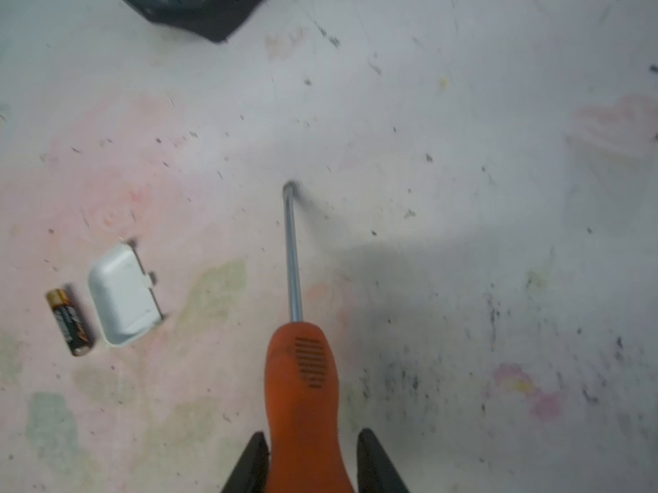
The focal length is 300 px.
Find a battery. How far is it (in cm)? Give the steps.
Location: (69, 322)
Endpoints: (54, 289), (85, 354)
Apparent size = √((85 − 54)² + (354 − 289)²) = 72 px
Physical size ≈ 4.5 cm
Depth = focal length × physical size / apparent size = 300 × 4.5 / 72 = 18.8 cm
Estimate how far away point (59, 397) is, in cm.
17.6
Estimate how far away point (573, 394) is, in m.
0.12
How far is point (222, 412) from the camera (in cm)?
15.4
